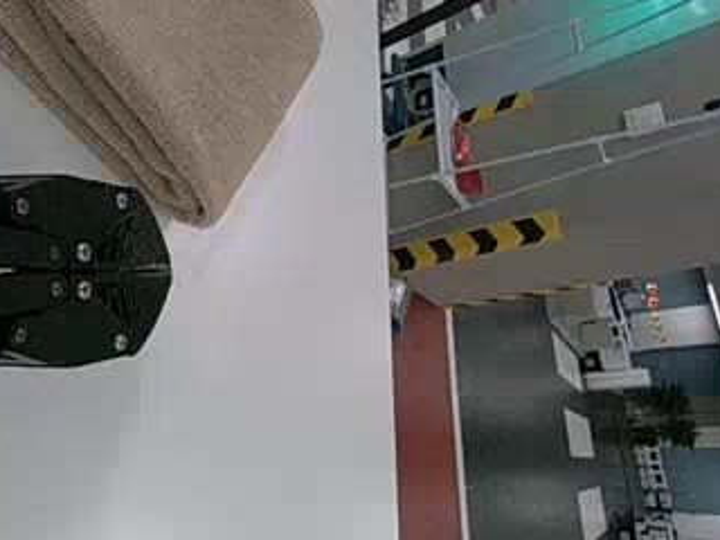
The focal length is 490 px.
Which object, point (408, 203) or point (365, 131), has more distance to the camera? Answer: Point (408, 203).
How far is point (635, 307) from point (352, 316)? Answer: Approx. 44.1 ft.
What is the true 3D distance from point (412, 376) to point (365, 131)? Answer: Approx. 7.2 ft.
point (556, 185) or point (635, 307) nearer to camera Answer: Point (556, 185).
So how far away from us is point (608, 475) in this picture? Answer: Approx. 26.2 ft.
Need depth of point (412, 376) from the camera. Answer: Approx. 8.4 ft.
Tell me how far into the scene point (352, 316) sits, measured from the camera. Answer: Approx. 1.3 ft.
